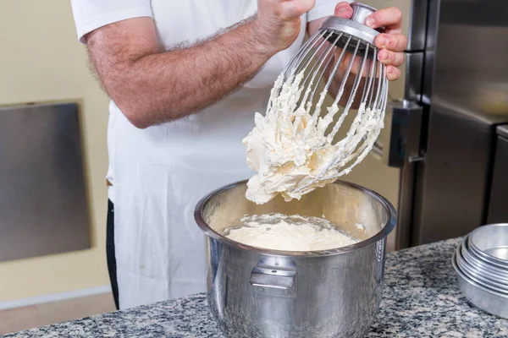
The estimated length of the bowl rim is thirty-four centimetres.
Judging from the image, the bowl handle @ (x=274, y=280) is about eight centimetres long.
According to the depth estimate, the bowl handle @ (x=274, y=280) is one hundred forty-one centimetres from the camera.
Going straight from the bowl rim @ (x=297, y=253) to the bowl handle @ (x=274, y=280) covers six centimetres.
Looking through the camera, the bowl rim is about one hundred forty-one centimetres away.
